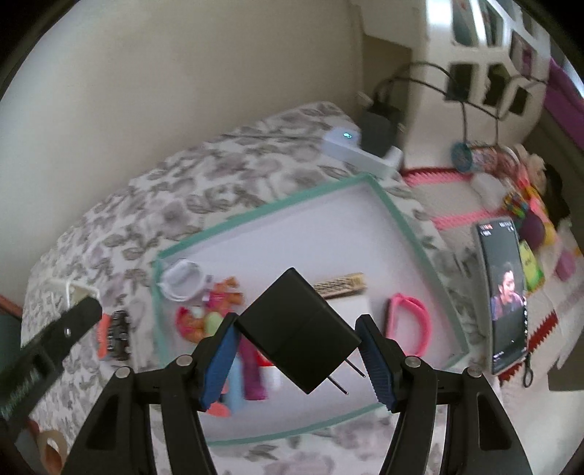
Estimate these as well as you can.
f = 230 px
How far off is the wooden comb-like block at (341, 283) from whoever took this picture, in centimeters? 20.4 centimetres
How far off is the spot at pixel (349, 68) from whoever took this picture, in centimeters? 36.6 centimetres
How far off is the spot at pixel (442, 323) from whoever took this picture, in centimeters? 18.3 centimetres
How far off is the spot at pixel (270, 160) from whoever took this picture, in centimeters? 33.0 centimetres
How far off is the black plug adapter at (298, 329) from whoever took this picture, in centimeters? 9.6 centimetres
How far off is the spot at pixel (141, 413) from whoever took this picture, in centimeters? 5.0 centimetres
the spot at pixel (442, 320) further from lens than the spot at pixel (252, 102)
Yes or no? No
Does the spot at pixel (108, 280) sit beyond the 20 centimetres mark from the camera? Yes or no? Yes
